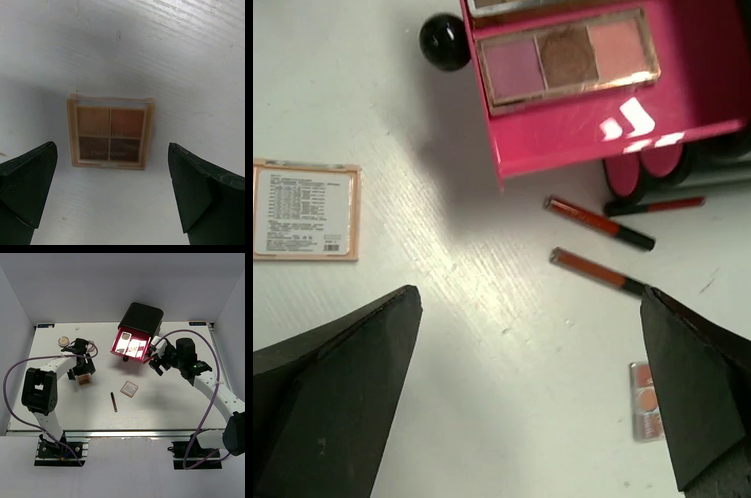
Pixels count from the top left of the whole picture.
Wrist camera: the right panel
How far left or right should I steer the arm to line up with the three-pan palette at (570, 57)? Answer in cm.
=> Close to 1.9 cm right.
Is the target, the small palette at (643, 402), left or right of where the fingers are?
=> Right!
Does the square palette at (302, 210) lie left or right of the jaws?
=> Confirmed: left.
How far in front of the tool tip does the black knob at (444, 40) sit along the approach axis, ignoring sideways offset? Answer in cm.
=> Estimated 14.9 cm.
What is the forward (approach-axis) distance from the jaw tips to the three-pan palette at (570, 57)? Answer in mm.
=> About 163 mm.
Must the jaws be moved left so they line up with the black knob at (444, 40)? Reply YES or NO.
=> YES
